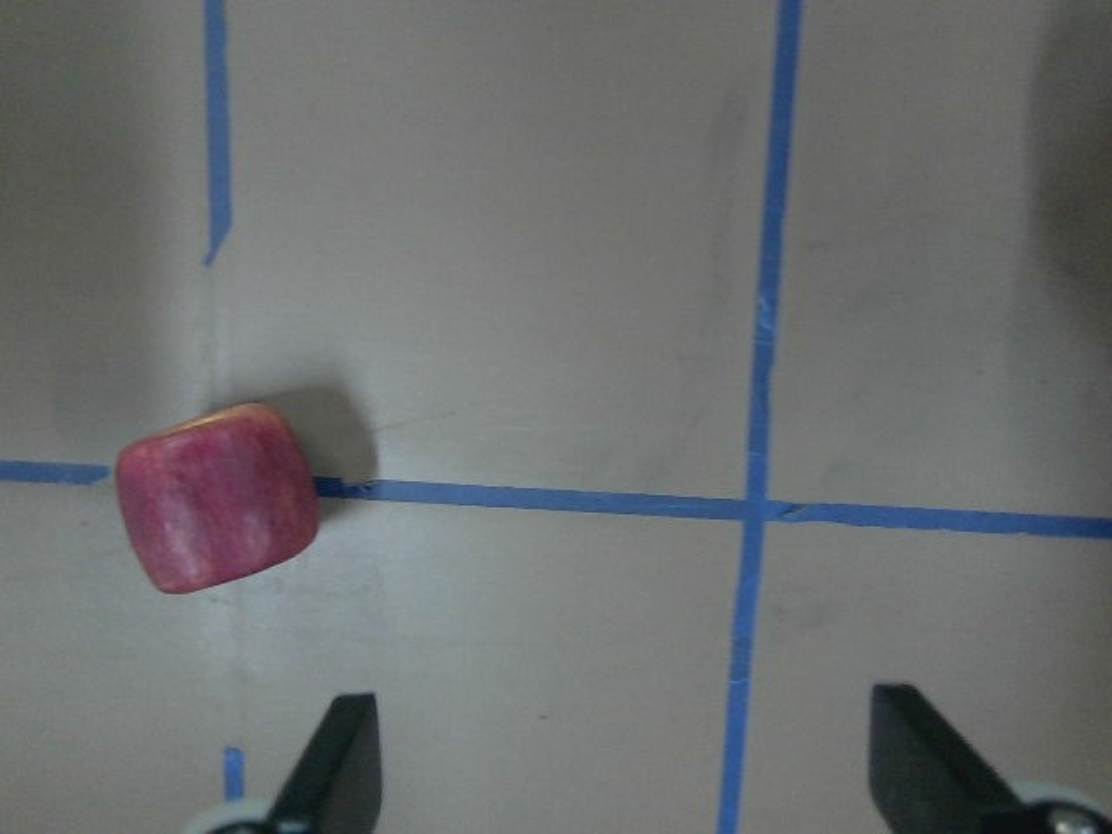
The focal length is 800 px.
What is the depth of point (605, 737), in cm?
39.1
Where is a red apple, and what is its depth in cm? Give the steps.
Pixel: (218, 496)
Endpoints: (191, 420), (243, 575)
Size in the image = √((243 - 191)² + (575 - 420)²) = 163 px
Physical size ≈ 6.5 cm
Depth = focal length × physical size / size in the image = 800 × 6.5 / 163 = 31.9 cm
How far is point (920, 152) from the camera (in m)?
0.341
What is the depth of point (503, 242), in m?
0.353
